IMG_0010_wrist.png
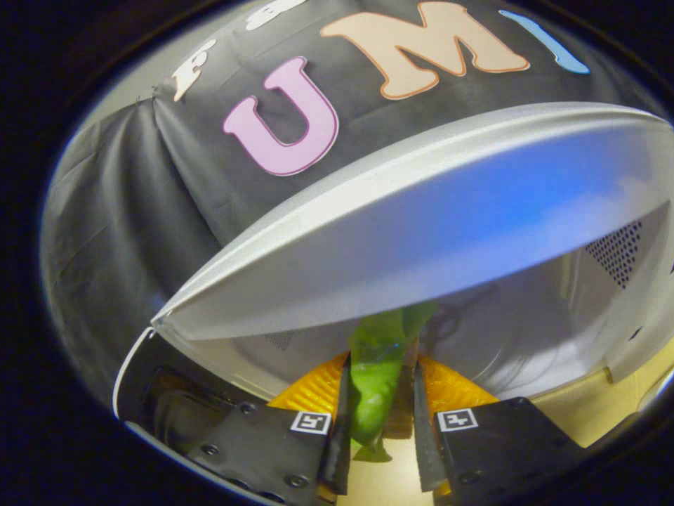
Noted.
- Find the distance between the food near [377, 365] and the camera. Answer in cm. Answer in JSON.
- {"result_cm": 10.3}
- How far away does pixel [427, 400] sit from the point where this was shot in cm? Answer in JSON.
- {"result_cm": 7.1}
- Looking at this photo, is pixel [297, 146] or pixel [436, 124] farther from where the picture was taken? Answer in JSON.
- {"result": "pixel [297, 146]"}
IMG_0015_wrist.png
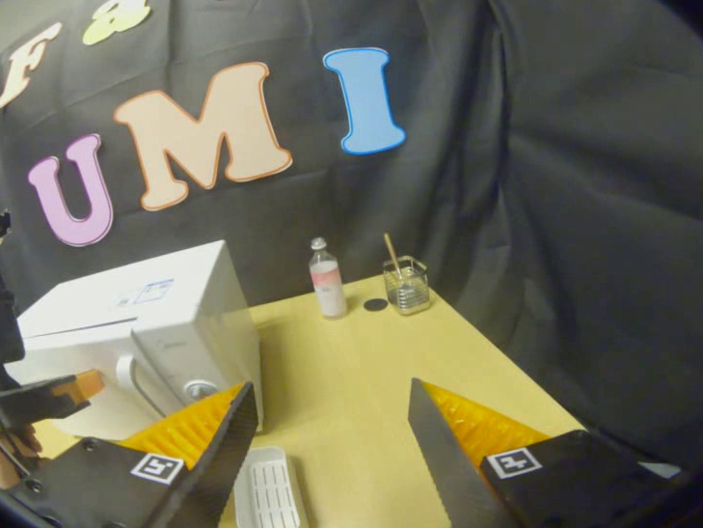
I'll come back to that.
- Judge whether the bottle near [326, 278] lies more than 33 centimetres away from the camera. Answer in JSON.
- {"result": true}
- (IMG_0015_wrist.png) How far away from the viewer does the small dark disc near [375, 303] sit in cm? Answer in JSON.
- {"result_cm": 70.3}
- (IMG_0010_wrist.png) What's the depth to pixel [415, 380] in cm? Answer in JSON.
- {"result_cm": 9.1}
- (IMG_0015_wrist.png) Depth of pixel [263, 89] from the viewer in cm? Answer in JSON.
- {"result_cm": 54.5}
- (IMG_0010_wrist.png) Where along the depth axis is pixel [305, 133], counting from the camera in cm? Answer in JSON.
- {"result_cm": 41.7}
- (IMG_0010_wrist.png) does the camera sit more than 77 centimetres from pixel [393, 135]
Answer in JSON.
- {"result": false}
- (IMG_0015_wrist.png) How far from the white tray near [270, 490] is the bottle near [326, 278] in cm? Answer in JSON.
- {"result_cm": 45.8}
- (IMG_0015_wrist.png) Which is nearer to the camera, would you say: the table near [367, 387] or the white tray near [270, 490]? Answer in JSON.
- {"result": "white tray"}
